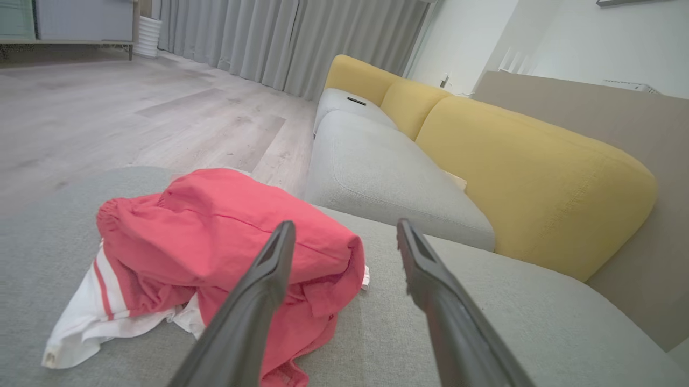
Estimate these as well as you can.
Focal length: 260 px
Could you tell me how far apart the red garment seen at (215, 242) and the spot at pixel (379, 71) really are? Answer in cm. 296.2 centimeters
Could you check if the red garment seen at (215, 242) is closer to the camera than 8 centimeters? no
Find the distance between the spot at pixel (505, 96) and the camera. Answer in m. 1.478 meters
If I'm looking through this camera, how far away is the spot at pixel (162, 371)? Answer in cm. 18.7 centimeters
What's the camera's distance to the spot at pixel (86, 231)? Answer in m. 0.271 meters
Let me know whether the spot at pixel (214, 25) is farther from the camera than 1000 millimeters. yes
